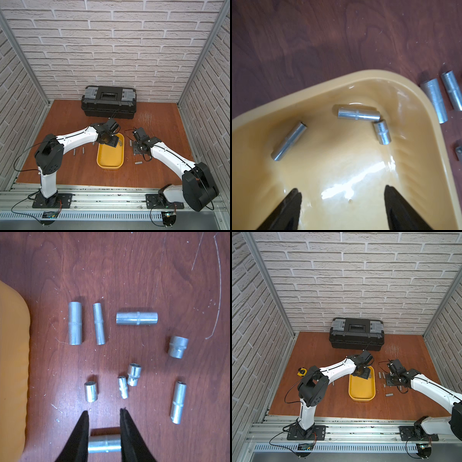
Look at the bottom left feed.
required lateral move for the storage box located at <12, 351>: left
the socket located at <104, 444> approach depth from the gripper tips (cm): 2.7
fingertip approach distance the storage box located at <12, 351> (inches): 2.0
